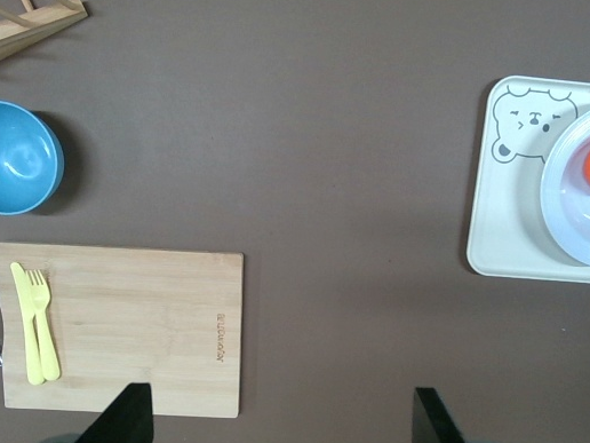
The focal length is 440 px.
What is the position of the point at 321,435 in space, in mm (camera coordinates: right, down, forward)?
(40, 317, 638)

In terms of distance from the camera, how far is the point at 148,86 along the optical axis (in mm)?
587

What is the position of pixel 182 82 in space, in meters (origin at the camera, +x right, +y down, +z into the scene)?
(-0.145, -0.178, 0.586)

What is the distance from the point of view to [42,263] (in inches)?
23.71

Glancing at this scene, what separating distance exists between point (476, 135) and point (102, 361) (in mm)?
599

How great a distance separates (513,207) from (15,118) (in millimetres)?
654

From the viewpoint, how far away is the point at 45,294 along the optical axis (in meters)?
0.602

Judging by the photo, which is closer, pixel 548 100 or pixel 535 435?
pixel 548 100

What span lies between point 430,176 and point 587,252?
0.811 feet

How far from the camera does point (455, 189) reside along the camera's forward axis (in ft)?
1.961

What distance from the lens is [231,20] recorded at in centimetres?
57.7

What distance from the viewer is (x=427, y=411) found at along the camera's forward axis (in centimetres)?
12.8

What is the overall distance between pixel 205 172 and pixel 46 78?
0.233m

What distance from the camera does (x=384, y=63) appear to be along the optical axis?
1.906 ft

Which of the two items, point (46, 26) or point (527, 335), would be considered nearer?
point (46, 26)

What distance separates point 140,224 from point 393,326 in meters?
0.379

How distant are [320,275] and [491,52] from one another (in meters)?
0.371

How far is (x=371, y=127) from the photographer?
1.936 feet

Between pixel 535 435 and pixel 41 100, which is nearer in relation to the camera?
pixel 41 100

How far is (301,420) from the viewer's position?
63.5cm

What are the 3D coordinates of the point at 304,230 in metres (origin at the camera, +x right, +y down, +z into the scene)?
(0.014, 0.013, 0.605)
